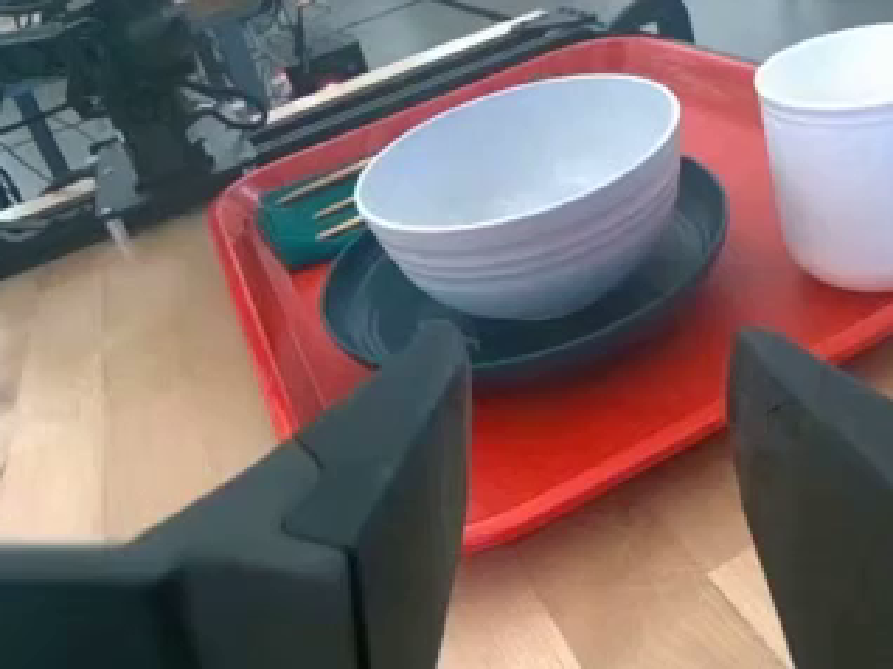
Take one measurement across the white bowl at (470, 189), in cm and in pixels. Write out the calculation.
Real size ≈ 12.4 cm
Edge pixels: (389, 251), (677, 155)
Size in pixels = √((677 - 389)² + (251 - 155)²) = 304 px
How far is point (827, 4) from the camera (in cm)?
360.5
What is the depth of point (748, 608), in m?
0.277
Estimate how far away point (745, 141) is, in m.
0.552
